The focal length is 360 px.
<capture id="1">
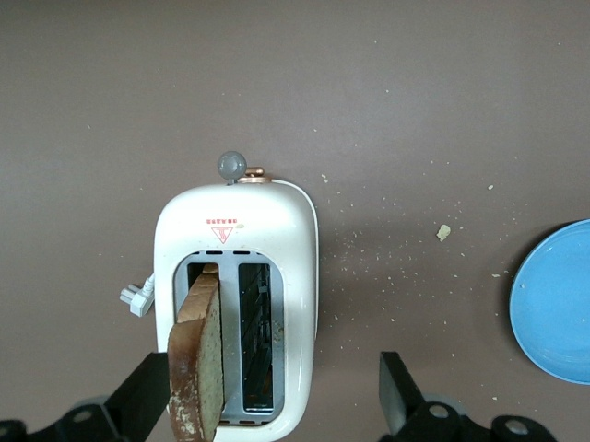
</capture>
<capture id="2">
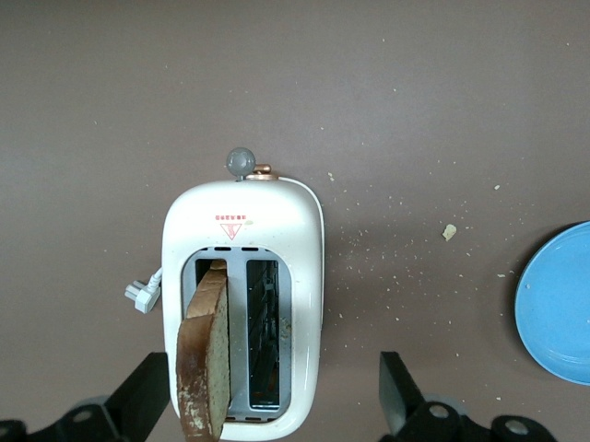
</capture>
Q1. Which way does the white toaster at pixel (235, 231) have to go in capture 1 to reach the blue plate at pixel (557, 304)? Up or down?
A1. Down

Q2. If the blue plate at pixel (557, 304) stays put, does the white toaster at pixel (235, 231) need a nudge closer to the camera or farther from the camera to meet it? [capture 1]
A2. Farther

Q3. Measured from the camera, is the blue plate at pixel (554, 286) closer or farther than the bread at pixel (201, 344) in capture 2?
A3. Farther

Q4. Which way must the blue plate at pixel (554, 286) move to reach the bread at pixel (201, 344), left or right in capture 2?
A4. Left

